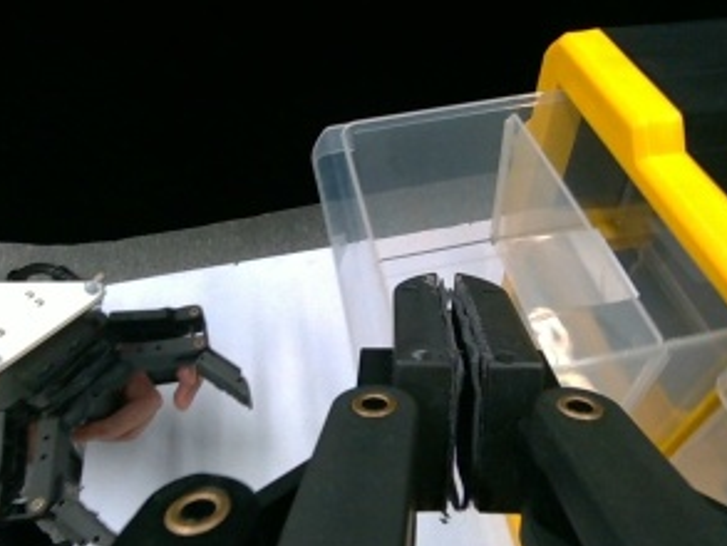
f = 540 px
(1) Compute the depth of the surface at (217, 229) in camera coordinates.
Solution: 1349 mm
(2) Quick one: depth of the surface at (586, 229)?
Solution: 168 mm
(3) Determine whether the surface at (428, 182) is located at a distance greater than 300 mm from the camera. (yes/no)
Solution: no
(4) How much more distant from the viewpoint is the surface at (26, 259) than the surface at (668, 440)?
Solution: 1146 mm
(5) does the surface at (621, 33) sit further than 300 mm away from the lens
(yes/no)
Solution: no
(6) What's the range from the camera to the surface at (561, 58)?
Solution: 200 mm
